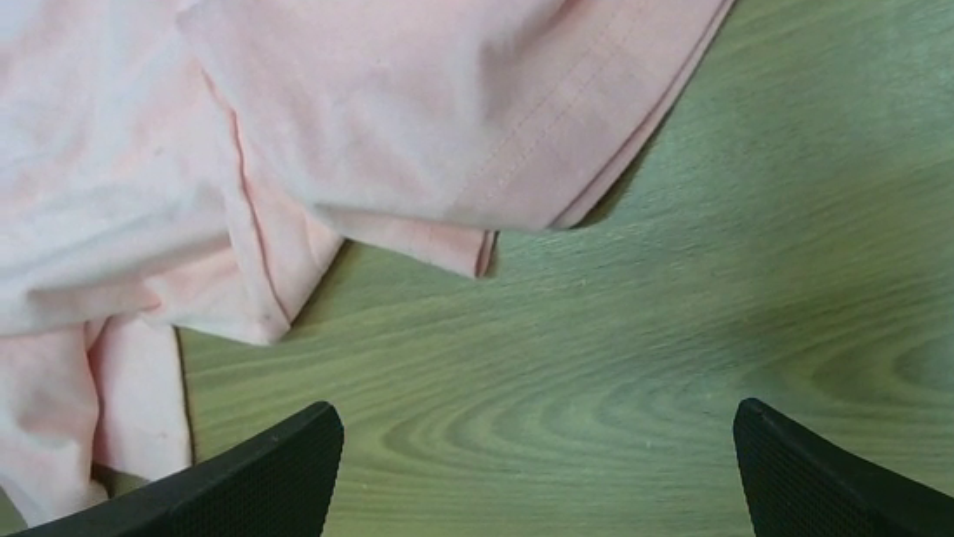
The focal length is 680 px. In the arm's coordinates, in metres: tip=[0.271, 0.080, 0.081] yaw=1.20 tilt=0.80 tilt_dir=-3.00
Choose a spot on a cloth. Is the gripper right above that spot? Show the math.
Cloth: pixel (245, 87)
Where the gripper would land: (638, 350)
Error right in the picture ~ -0.126 m
Error up in the picture ~ 0.082 m
Picture right, in the arm's axes = (cos(yaw), sin(yaw)) = (cos(1.20), sin(1.20)) = (0.362, 0.932)
Picture up, in the arm's axes = (-sin(yaw), cos(yaw)) = (-0.932, 0.362)
Move = error right * picture right + error up * picture up = -0.126 * (0.362, 0.932) + 0.082 * (-0.932, 0.362) = (-0.122, -0.088) m
New position = tip + move = (0.271, 0.080) + (-0.122, -0.088) = (0.149, -0.008) m
Distance to move = sqrt((-0.122)**2 + (-0.088)**2) = 0.150 m
Lined up (within 0.02 m)? 0.150 >= 0.02, so no
